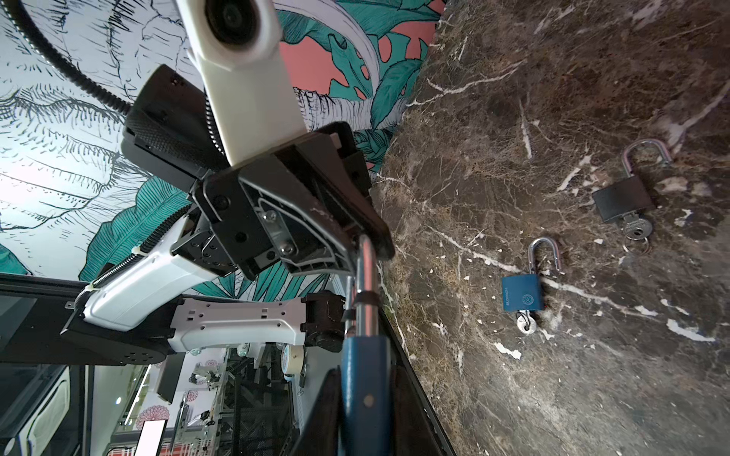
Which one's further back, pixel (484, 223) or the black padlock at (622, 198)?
pixel (484, 223)
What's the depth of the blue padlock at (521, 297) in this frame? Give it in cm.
26.7 cm
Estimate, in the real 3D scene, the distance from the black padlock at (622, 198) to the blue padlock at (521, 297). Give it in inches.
4.6 in
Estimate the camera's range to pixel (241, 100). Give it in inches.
5.1 in
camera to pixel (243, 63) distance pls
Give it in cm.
11.3 cm
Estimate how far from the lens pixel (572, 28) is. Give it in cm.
29.1 cm
